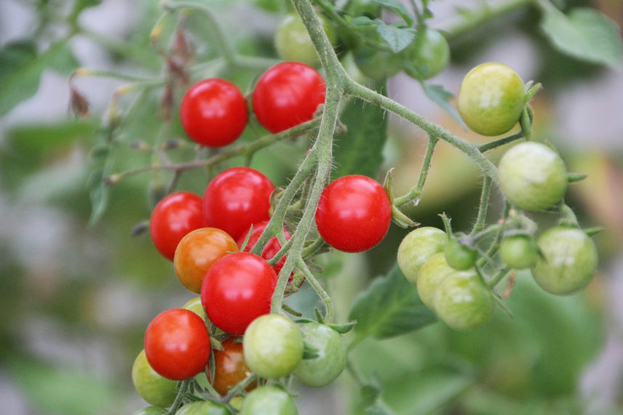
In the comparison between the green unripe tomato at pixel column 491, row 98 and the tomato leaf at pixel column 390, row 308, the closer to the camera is the green unripe tomato.
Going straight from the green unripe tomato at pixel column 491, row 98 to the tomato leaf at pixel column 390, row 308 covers 0.132 m.
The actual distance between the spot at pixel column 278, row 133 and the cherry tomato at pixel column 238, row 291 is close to 0.090 m.
